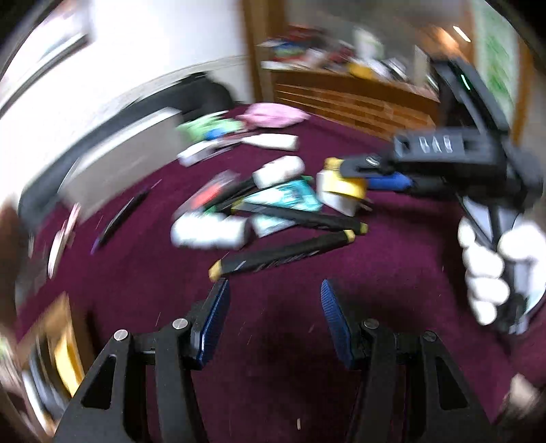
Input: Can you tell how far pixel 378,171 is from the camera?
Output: Somewhere near 14.1 cm.
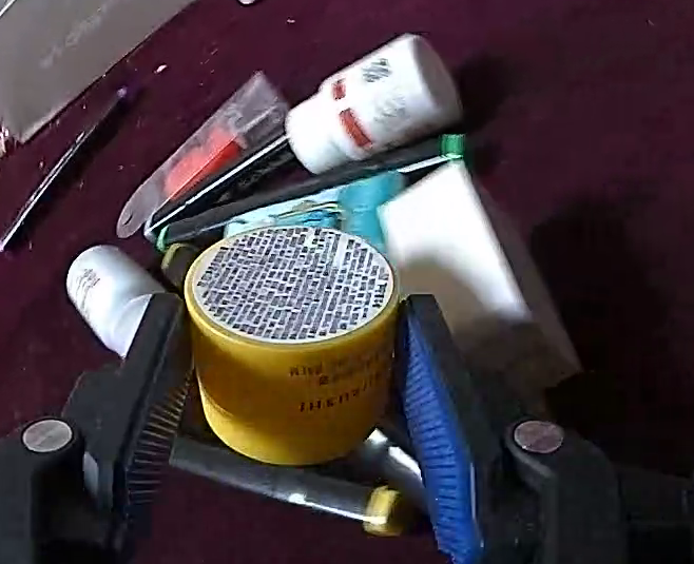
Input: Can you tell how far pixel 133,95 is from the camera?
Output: Somewhere near 40.7 cm.
